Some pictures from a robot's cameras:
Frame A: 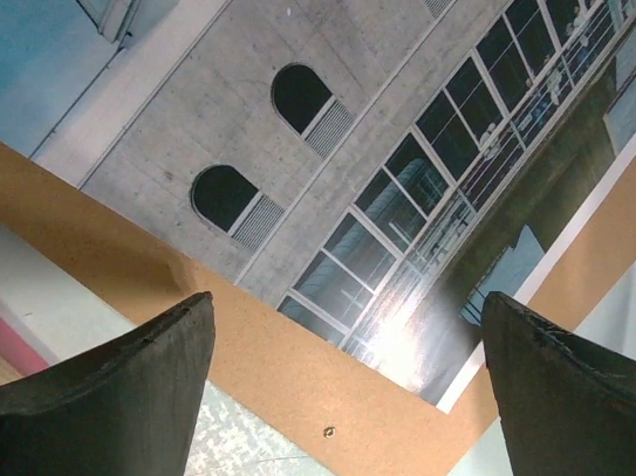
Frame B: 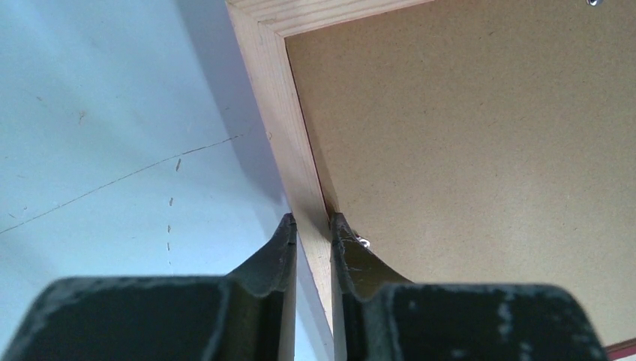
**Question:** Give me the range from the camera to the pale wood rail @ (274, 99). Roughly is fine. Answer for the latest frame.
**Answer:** 125 mm or so.

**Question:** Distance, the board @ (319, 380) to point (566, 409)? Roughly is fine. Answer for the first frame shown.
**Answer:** About 126 mm apart.

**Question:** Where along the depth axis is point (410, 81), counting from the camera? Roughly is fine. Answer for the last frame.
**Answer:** 132 mm from the camera.

